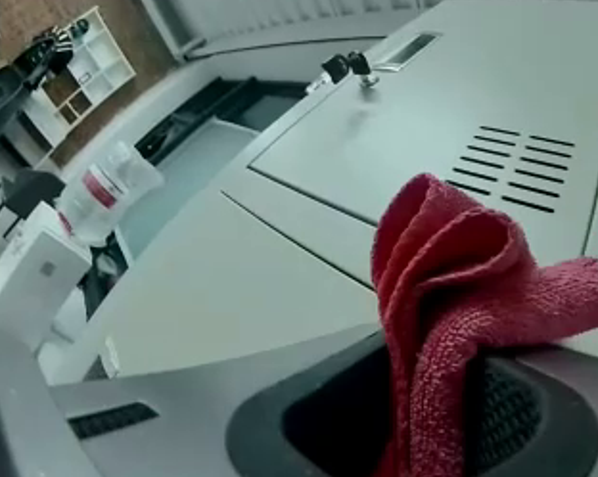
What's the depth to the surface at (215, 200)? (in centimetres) 26.0 centimetres
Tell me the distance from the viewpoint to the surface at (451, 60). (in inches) 8.6 inches
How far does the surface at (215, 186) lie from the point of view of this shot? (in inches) 10.8 inches
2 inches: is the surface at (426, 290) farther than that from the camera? yes
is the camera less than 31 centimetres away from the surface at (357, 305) yes
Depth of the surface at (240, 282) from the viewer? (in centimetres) 18.8 centimetres
